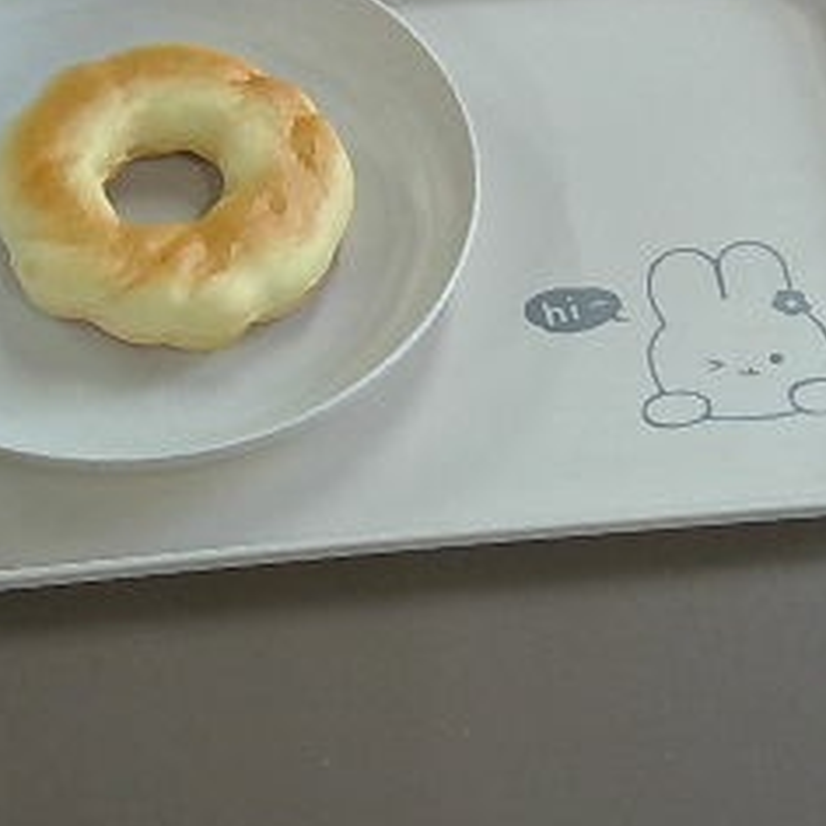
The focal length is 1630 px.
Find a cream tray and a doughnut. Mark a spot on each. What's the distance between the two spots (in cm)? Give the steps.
Cream tray: pixel (698, 327), depth: about 47.3 cm
Doughnut: pixel (190, 285), depth: about 44.6 cm
Gap in the image plane: about 14.4 cm
Depth gap = 47.3 - 44.6 = 2.7 cm
Total distance = sqrt(gap in the image plane^2 + depth gap^2) = sqrt(14.4^2 + 2.7^2) = 14.7 cm
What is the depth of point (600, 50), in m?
0.536
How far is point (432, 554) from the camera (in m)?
0.437
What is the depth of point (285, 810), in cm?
39.9
